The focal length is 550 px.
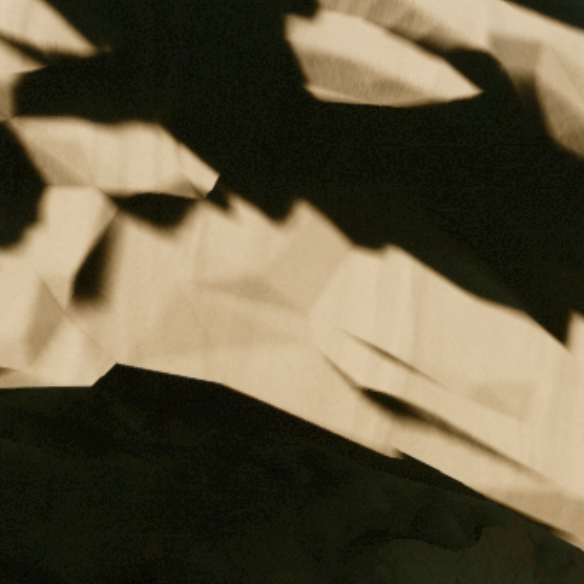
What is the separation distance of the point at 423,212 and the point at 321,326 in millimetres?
2075

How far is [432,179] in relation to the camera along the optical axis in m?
7.30

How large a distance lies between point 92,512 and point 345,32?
28.4ft

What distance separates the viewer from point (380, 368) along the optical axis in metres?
6.57

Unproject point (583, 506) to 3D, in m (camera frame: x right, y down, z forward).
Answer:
(3.61, 2.65, 6.47)

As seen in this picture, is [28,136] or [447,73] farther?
[28,136]

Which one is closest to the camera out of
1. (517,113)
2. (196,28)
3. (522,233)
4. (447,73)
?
(447,73)

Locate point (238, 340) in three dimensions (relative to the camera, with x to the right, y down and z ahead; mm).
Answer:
(-589, 566, 6764)

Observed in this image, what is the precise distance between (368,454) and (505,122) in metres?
4.73

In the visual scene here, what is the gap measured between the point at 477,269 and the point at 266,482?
18.8ft

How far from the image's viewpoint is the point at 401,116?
6.01 metres

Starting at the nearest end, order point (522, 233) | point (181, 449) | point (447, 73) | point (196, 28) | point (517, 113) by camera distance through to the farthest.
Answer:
point (447, 73), point (517, 113), point (196, 28), point (522, 233), point (181, 449)

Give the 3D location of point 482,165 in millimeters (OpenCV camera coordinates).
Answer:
(2411, -1594, 6650)

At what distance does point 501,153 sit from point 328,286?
8.63 ft

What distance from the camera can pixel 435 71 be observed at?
18.6 feet

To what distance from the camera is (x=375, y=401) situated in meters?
6.75

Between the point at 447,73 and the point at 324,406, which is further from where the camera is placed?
the point at 324,406

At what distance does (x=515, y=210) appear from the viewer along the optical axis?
23.0 ft

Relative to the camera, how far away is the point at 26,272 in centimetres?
624

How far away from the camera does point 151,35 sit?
21.8 feet

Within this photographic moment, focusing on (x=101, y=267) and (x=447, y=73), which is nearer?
(x=447, y=73)

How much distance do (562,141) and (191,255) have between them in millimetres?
4584

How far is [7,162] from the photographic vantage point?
652 cm
